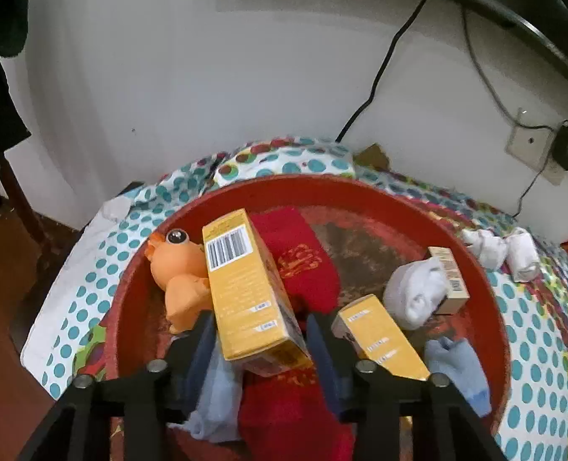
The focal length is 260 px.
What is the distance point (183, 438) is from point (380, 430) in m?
0.122

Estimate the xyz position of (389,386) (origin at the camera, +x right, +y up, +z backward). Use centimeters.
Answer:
(3.4, -4.7, -6.4)

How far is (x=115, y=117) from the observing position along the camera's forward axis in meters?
0.424

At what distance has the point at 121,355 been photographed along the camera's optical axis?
110 millimetres

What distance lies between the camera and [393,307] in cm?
16.0

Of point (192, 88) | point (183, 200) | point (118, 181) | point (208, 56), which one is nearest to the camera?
point (208, 56)

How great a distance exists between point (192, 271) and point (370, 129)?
1.037 ft

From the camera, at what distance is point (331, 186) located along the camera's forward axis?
260mm

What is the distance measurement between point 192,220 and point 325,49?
28.1cm

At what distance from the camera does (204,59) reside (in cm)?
32.3

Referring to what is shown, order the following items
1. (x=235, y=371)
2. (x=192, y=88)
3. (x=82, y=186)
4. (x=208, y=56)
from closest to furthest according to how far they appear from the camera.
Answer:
(x=235, y=371) → (x=208, y=56) → (x=192, y=88) → (x=82, y=186)

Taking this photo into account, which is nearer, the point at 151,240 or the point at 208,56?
the point at 151,240

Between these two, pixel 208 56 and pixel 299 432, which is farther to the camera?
pixel 208 56

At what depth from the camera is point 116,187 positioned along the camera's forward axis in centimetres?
56.7

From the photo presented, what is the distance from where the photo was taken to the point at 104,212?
0.426 meters

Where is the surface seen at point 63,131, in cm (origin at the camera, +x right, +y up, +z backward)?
(-59.8, 29.1, -47.8)

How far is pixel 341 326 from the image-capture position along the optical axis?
0.430ft

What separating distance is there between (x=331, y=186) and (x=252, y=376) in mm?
197

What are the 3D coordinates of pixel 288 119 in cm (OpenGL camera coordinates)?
(0.9, 16.8, -36.5)

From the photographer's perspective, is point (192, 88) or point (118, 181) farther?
point (118, 181)

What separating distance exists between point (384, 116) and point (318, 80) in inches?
4.09

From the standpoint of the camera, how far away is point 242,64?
32.1 centimetres

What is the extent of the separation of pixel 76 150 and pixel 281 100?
0.586 meters
